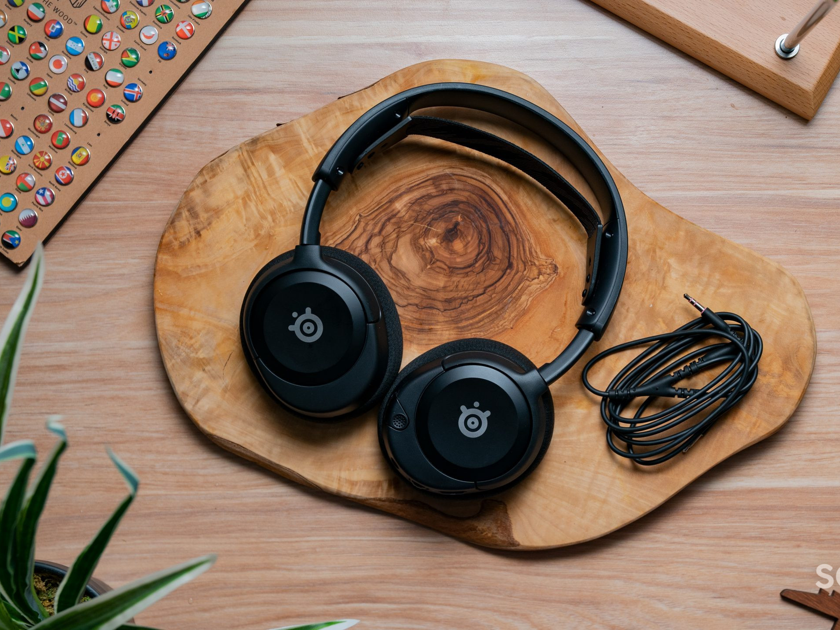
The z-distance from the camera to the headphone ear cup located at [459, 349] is 42 cm.
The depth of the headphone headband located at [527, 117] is 43 cm.
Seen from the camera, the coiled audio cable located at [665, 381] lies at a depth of 43 cm.
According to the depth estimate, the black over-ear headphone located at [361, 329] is 40 cm from the camera.
